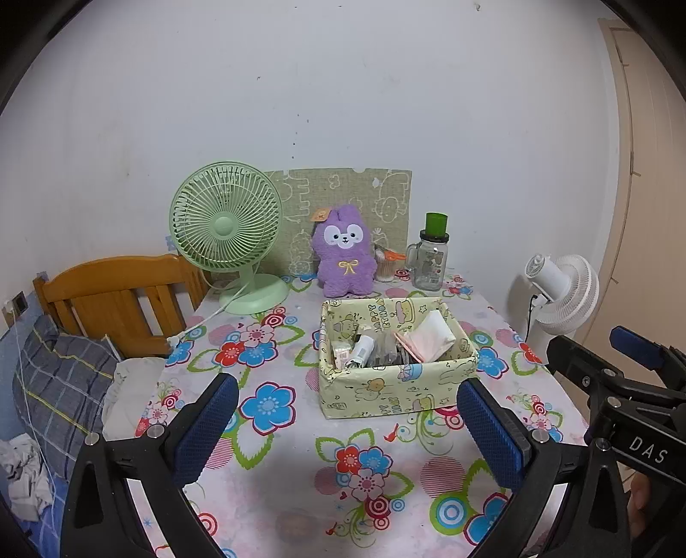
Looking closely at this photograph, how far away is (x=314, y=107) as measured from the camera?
49.9 centimetres

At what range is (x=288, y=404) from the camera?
0.35m

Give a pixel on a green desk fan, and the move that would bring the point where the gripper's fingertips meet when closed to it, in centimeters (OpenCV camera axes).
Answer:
(227, 232), offset (-20.2, -15.1, 28.0)

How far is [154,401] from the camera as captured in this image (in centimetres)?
31.9

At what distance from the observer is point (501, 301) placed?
856mm

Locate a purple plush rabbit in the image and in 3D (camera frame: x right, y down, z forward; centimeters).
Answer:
[344,253], at (-0.3, -10.2, 58.0)

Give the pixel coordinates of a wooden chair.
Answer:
[116, 296]

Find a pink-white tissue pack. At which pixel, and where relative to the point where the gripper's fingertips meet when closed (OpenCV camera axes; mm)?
[427, 337], offset (120, 20, 243)

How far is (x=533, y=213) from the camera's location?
69.6cm

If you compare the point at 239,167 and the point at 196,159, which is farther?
the point at 196,159

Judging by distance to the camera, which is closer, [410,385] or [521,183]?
[410,385]

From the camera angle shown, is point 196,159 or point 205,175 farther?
point 196,159

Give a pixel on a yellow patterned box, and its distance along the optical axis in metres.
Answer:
(397,397), 0.302 metres

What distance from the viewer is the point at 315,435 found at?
1.005 feet

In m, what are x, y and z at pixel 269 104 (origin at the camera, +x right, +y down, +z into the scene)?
(-0.180, -0.463, 0.479)

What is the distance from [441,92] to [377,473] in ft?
2.65

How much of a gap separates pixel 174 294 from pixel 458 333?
751 millimetres

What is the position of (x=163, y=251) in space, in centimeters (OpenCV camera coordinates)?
(-52.0, -13.9, 61.1)

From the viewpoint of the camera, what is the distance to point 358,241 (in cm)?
59.2

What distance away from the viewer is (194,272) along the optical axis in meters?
0.62

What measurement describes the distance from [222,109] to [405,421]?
742 mm

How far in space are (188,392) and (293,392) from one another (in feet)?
0.57
